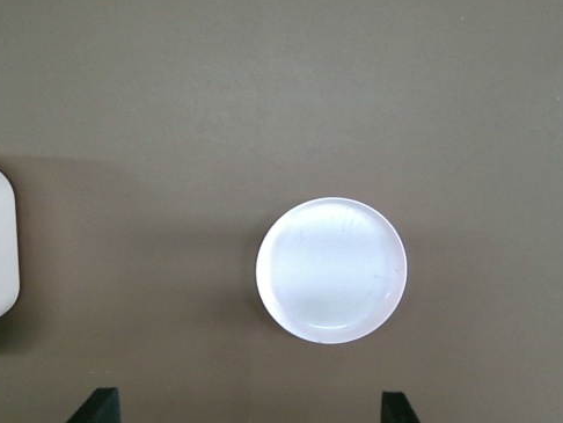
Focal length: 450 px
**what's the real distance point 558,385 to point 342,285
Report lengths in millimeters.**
329 mm

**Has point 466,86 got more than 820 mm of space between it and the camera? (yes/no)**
no

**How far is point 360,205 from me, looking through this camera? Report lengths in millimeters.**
543 mm

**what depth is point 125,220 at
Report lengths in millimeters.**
562 mm

